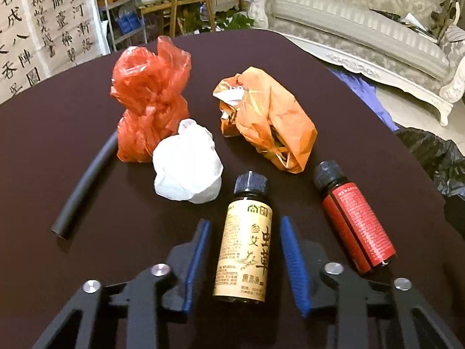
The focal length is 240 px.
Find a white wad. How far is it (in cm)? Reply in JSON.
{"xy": [187, 170], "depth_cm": 11.4}
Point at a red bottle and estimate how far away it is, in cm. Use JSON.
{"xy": [356, 227], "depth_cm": 11.0}
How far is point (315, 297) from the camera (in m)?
0.07
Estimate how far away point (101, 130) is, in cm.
17.2
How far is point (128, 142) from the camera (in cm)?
13.2
